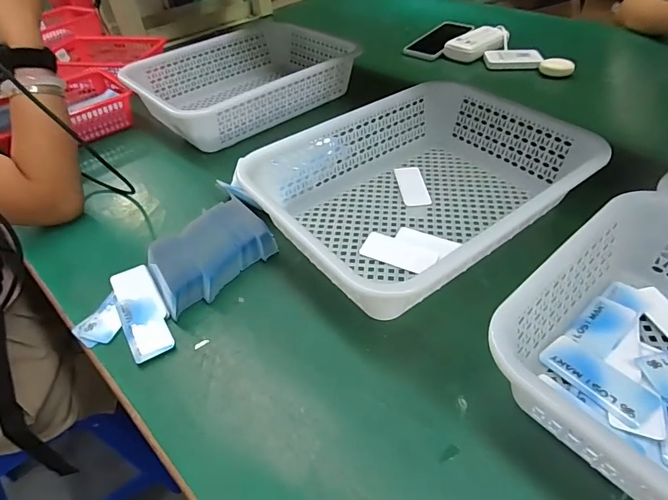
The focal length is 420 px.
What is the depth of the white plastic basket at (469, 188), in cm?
48.4
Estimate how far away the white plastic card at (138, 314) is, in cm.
41.8
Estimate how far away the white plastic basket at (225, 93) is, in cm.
74.1
